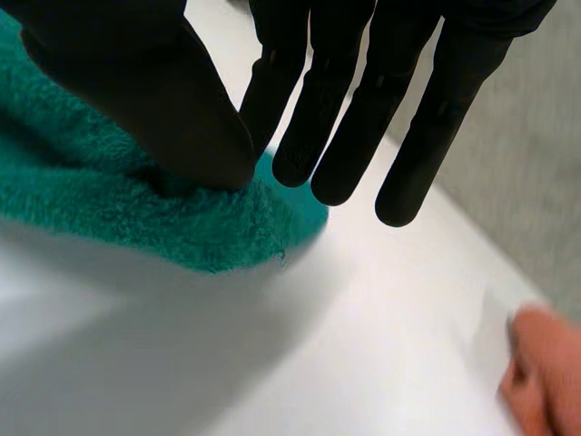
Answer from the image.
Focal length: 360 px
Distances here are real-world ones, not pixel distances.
Measured point to point, pixel (33, 284) and pixel (201, 376) are 7.8 cm apart.
Measured point to point, pixel (405, 352) and pixel (206, 412) are 15.9 cm apart.
Measured point to point, pixel (190, 333) and pixel (231, 327) are 2.3 cm apart.
In this image, the depth of pixel (520, 61) is roughly 55.6 cm.
Measured from the camera, pixel (33, 284) is 14.0 cm away.
